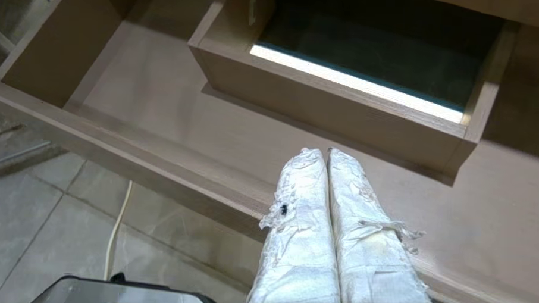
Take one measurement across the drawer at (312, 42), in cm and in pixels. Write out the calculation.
Actual size ≈ 41.4 cm
Edge pixels: (211, 7), (492, 106)
Apparent size = √((492 - 211)² + (106 - 7)²) = 298 px
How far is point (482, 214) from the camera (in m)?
0.541
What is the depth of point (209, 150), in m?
0.619
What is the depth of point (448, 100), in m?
0.623
